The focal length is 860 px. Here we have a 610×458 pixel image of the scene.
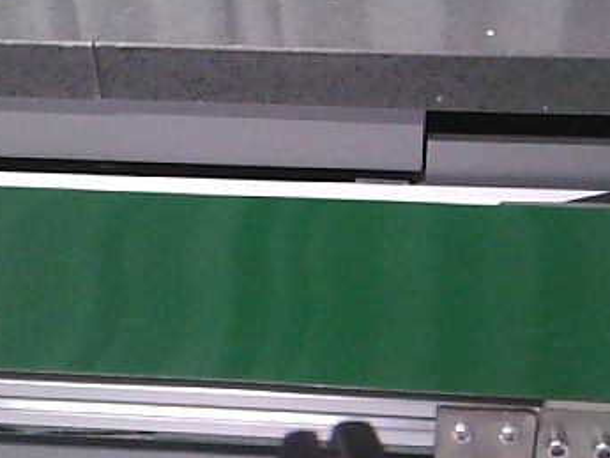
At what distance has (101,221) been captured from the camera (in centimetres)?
40.4

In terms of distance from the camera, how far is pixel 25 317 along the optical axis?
0.336 m

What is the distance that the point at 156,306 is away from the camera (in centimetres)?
33.9

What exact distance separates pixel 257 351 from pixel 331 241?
86 mm

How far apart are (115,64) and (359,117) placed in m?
0.164

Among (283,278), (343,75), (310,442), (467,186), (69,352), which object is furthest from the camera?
(467,186)

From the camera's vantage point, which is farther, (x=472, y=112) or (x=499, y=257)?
(x=472, y=112)

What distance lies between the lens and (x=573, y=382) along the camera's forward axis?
28.9cm

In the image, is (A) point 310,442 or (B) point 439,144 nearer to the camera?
(A) point 310,442

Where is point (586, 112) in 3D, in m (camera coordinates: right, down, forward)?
(0.178, -0.074, 0.548)

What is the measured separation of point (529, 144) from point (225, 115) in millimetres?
206

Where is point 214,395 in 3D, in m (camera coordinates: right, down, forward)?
(-0.031, 0.057, 0.297)

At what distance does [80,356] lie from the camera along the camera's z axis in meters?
0.313

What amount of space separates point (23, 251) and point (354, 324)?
15.3 cm

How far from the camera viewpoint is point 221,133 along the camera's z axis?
60.3cm

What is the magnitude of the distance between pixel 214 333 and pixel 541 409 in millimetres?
121

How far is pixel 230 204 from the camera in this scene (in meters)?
0.415

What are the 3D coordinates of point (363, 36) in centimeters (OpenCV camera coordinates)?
(3.9, -12.9, 58.3)

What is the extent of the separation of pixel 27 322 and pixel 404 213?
17.3cm

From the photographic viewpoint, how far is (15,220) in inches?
16.05

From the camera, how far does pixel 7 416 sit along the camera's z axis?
313 millimetres

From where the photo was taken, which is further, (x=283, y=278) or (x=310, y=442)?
(x=283, y=278)

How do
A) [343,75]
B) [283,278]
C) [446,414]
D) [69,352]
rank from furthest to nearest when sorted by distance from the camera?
[343,75], [283,278], [69,352], [446,414]
